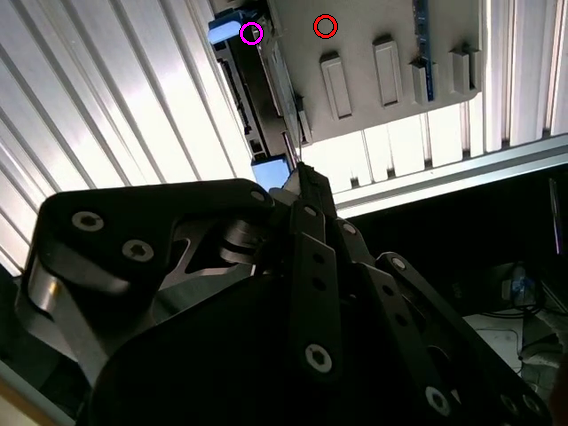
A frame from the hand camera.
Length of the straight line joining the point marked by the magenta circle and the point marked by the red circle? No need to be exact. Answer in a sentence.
Measured in 3D, the distance from the point marked by the magenta circle to the point marked by the red circle is 0.15 metres.
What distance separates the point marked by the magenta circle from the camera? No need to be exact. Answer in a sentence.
The point marked by the magenta circle has a depth from the camera of 0.17 metres.
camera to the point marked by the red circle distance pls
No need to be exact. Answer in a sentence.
The range from the camera to the point marked by the red circle is 0.29 metres.
